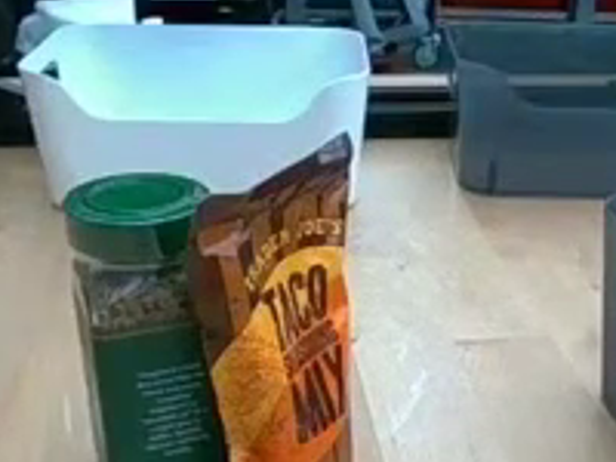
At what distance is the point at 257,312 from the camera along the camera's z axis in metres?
0.300

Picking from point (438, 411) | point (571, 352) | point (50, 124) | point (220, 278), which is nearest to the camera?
point (220, 278)

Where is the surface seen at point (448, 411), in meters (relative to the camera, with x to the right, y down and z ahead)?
(0.057, 0.073, 0.395)

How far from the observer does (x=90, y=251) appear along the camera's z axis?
304 millimetres

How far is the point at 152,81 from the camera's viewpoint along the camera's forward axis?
2.278 feet

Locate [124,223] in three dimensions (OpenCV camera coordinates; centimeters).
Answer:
(-5.2, -0.1, 30.0)

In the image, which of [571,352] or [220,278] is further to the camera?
[571,352]

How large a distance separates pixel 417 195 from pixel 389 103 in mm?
174

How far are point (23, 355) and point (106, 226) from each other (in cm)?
16.2

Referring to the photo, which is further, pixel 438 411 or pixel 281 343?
pixel 438 411

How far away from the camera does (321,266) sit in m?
0.322

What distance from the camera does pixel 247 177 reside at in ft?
1.874

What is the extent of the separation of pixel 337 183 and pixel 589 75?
1.449ft

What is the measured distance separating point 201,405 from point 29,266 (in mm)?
231

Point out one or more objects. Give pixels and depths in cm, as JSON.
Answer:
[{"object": "green-lidded jar", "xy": [149, 340], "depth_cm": 31.5}, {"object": "orange-and-brown packet", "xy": [281, 352], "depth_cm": 30.7}]

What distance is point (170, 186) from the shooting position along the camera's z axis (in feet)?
1.062

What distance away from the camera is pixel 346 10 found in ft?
11.464

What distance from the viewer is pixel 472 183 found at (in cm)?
63.0
